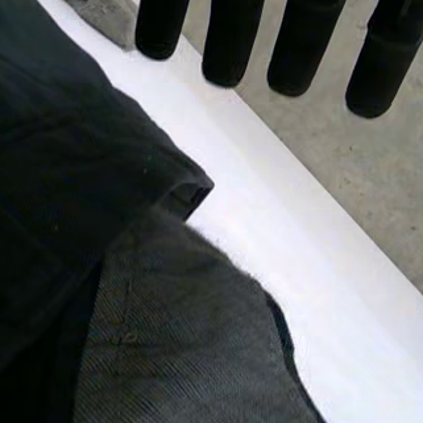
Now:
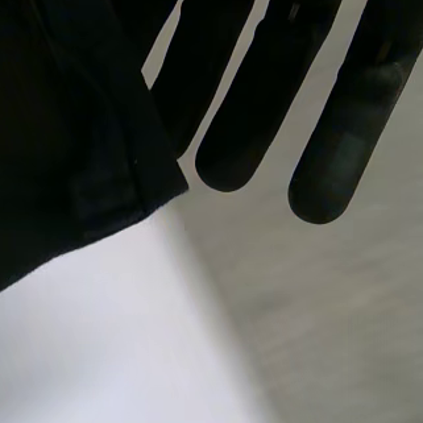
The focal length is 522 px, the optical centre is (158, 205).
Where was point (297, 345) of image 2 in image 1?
out of view
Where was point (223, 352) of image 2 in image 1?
out of view
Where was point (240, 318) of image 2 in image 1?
out of view
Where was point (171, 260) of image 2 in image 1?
out of view
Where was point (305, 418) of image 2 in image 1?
out of view
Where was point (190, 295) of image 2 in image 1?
out of view
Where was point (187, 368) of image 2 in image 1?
out of view
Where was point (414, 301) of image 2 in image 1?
out of view
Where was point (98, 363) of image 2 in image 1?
out of view
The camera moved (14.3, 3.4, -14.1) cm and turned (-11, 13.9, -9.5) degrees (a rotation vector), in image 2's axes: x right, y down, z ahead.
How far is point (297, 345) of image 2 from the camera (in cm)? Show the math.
In image 1: out of view, so can't triangulate
Depth ≈ 60.4 cm
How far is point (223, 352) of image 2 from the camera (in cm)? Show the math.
In image 1: out of view, so can't triangulate
Depth ≈ 63.2 cm
